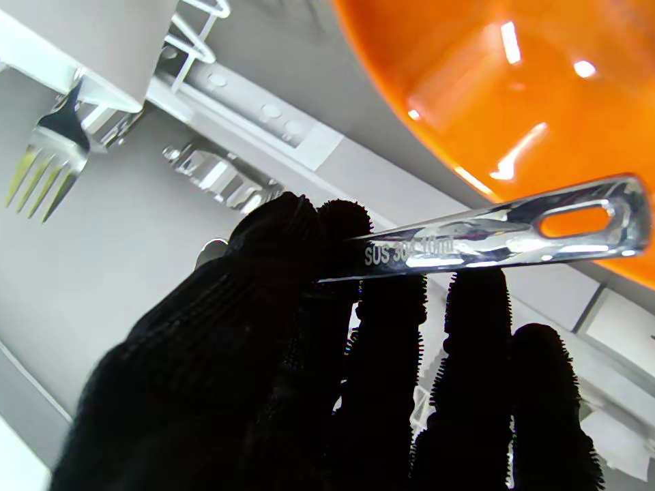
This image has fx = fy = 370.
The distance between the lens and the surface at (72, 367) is 43 cm.
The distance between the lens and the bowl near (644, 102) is 11 cm.
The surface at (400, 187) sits 41 cm from the camera.
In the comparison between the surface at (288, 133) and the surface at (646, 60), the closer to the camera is the surface at (646, 60).
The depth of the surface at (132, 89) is 16 cm.
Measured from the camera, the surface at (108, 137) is 51 cm away.
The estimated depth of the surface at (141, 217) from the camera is 47 cm.
